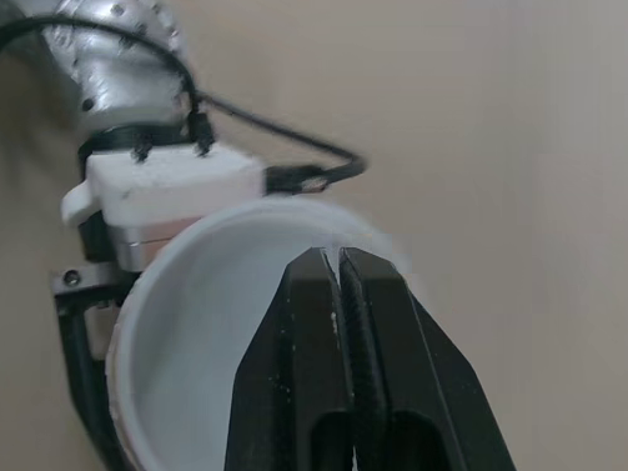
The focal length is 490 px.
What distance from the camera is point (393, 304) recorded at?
7.4 centimetres

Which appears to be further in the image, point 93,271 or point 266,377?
point 93,271

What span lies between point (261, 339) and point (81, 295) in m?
0.143

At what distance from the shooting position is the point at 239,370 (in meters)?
0.068

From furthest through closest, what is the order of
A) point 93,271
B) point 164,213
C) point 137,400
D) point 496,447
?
1. point 93,271
2. point 164,213
3. point 137,400
4. point 496,447

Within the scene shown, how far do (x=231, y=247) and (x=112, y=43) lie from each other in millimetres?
138

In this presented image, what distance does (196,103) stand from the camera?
0.719 feet

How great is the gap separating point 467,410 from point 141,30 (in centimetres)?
20.3

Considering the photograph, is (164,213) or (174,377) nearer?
(174,377)

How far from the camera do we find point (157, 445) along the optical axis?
101 mm

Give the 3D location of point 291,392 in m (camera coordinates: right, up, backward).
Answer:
(-0.003, -0.020, -0.061)

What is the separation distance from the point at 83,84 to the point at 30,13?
36 mm

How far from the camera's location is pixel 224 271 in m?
0.109

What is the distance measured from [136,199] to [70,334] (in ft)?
0.267

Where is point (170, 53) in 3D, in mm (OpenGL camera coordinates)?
(-64, 81, -210)

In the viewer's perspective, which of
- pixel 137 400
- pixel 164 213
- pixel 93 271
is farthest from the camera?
pixel 93 271

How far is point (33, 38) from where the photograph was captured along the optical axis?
0.195 m

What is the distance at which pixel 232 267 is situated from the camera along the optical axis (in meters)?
0.110

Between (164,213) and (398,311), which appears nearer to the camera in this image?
(398,311)

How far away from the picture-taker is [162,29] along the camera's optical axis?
213mm

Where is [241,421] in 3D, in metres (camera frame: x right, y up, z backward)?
(-0.009, -0.023, -0.062)

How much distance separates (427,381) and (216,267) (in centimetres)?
5.9

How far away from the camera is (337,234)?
0.373 ft
